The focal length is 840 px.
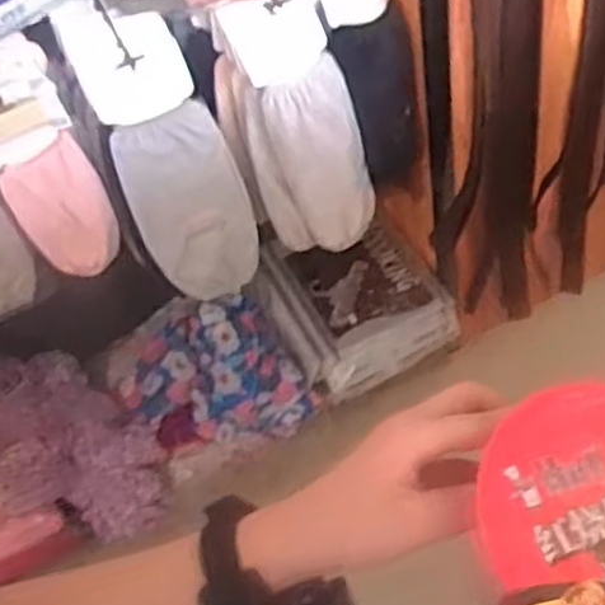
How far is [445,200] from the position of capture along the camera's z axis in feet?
4.23

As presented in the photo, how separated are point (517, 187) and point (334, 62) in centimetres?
37.5

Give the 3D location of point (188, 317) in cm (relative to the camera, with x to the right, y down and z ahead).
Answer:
(-19.4, 2.5, 149.8)

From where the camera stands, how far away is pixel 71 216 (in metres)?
1.13

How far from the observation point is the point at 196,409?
143.9 centimetres

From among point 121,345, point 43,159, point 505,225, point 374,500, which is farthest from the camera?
point 121,345

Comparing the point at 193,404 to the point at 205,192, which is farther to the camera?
the point at 193,404

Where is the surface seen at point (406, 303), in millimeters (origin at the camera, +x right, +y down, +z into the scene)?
(185, 1, 1477)

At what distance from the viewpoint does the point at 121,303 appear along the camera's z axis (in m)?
1.61

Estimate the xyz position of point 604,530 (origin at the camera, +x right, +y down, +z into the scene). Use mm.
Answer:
(134, 102, 363)

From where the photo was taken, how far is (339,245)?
1225mm

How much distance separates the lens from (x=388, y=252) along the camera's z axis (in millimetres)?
1511

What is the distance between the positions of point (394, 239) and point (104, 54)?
2.033 feet

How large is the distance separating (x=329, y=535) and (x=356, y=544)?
0.045ft

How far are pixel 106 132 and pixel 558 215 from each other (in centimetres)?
75.5

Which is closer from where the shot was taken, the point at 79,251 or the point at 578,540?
the point at 578,540

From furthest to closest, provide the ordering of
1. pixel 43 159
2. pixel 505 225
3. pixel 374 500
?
pixel 505 225, pixel 43 159, pixel 374 500

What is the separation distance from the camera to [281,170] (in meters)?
1.16

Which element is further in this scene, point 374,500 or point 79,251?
point 79,251

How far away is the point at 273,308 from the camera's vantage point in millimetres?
1452

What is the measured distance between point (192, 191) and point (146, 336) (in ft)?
1.54

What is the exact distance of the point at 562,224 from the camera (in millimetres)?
1422

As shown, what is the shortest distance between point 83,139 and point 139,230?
0.448 feet
